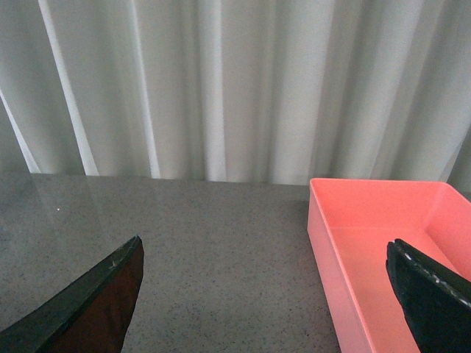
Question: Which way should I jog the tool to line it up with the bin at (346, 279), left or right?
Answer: right

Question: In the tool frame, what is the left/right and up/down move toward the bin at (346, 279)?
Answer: 10.9cm right, 17.6cm down

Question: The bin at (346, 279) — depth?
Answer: 30.9cm

